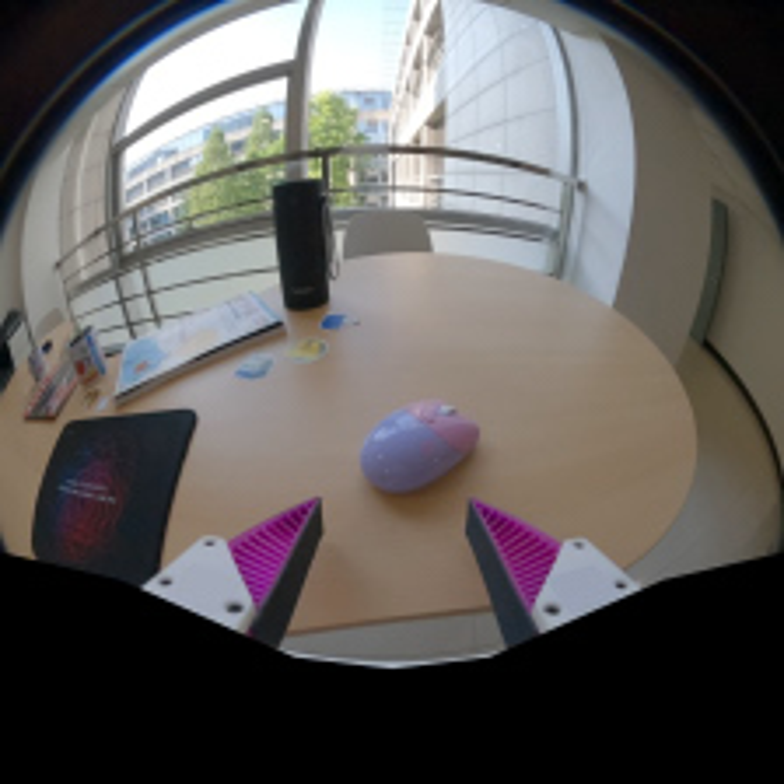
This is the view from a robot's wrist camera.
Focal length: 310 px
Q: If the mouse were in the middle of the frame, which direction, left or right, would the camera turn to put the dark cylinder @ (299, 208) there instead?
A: left
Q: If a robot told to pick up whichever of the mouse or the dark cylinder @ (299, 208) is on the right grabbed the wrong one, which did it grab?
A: the dark cylinder
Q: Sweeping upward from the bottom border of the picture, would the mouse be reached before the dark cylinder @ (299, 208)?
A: yes
